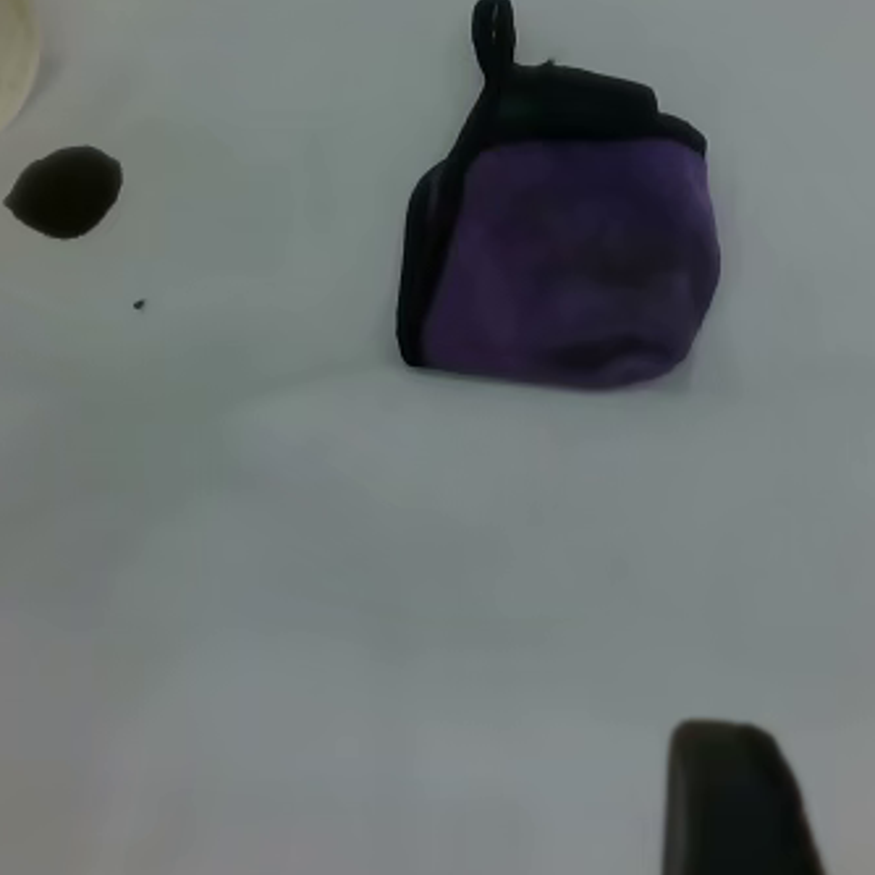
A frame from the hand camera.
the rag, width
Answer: Approx. 115 mm
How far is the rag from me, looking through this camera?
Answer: Approx. 560 mm
